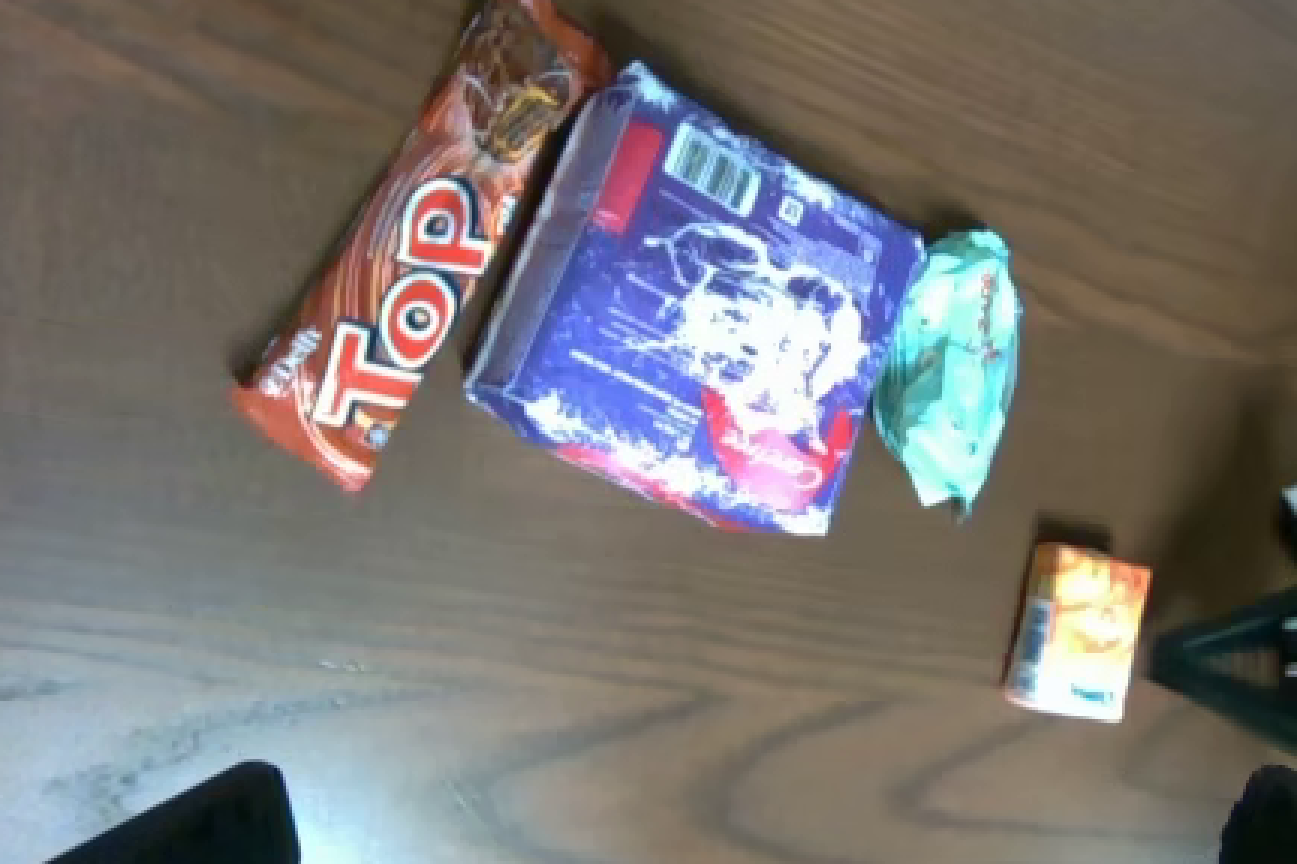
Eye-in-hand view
Operator: Seen from the wrist camera, is moving the green packet seen at (946, 383) toward the orange snack pack seen at (323, 395) a move to the right or to the left?
[A] left
[B] right
Robot: [A]
Operator: Which way does the barcode seen at (705, 167) have to go in the picture to reach the orange snack pack seen at (323, 395)? Up or down?
[A] up
[B] down
Robot: [B]
Operator: What is the camera-frame offset (left/right, up/down, forward/back) of the green packet seen at (946, 383) relative to the barcode seen at (705, 167)?
[A] 9.0 cm left, 6.5 cm up, 6.2 cm forward
[B] 9.0 cm right, 6.5 cm down, 6.2 cm forward
[C] 9.0 cm left, 6.5 cm down, 6.2 cm forward
[D] 9.0 cm right, 6.5 cm up, 6.2 cm forward
Robot: [B]
Operator: If the robot picked up the purple foil packet seen at (693, 323), which horizontal direction would it need to carry it to reach the green packet seen at (946, 383)?
[A] right
[B] left
Robot: [A]
Operator: Given the purple foil packet seen at (693, 323), is the barcode seen at (705, 167) down or up from it in the picture?
[A] up
[B] down
Robot: [A]
